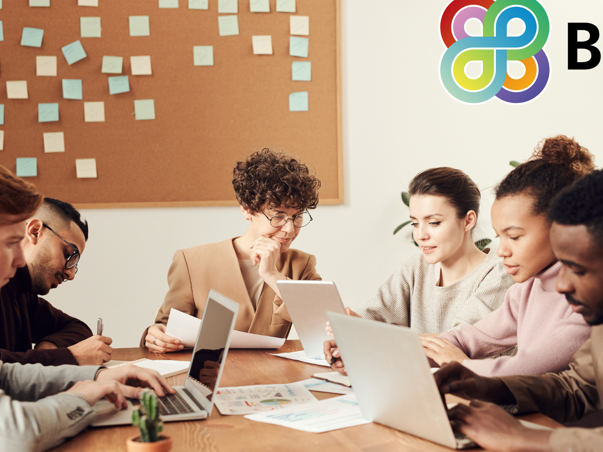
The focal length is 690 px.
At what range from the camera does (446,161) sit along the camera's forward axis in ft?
12.5

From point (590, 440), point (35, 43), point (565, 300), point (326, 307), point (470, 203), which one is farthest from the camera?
point (35, 43)

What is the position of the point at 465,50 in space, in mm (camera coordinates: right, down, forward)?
(905, -970, 3767)

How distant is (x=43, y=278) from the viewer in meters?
2.10

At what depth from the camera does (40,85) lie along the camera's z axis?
3592mm

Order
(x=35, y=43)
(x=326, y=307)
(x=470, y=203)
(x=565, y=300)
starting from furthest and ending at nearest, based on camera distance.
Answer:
(x=35, y=43), (x=470, y=203), (x=326, y=307), (x=565, y=300)

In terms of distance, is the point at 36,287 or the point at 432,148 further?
the point at 432,148

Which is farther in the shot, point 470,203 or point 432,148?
point 432,148

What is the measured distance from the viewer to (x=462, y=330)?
1.90 meters

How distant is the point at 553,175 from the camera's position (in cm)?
159

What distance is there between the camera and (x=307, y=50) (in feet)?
12.1

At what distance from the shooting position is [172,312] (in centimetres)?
210

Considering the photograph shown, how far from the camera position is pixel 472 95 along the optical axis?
378 centimetres

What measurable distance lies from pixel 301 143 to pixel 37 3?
1480 millimetres

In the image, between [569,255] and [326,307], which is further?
[326,307]

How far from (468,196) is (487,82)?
1.76 m

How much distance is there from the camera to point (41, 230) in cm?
212

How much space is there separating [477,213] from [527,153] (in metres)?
1.74

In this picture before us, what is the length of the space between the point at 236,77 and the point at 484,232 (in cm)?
157

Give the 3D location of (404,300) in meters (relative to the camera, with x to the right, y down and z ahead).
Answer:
(0.35, 0.26, 2.38)

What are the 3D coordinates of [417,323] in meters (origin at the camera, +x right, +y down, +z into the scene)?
(0.40, 0.33, 2.35)

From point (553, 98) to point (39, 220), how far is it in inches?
113

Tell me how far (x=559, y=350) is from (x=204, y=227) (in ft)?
8.15
